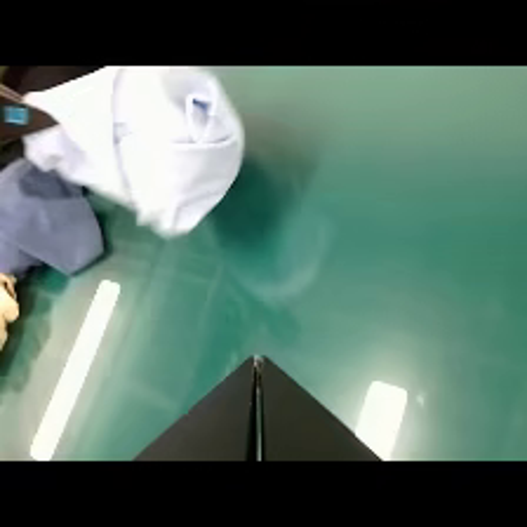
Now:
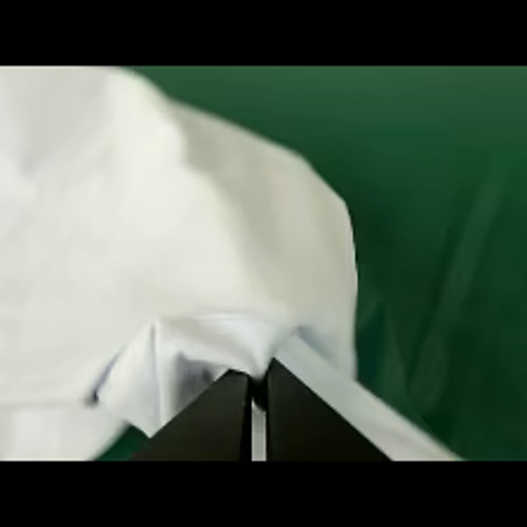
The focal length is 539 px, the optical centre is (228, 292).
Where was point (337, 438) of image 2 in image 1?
on the gripper
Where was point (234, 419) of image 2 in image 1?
on the gripper
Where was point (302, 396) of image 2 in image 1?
on the gripper
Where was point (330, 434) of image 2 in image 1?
on the gripper
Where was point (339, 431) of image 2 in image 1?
on the gripper
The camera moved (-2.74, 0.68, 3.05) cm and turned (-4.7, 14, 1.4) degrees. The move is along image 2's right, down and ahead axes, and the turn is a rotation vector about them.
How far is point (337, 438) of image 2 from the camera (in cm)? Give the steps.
In image 1: it moves with the camera, so can't triangulate
Depth: about 11.2 cm
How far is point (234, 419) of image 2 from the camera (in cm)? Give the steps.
In image 1: it moves with the camera, so can't triangulate
Depth: about 12.5 cm
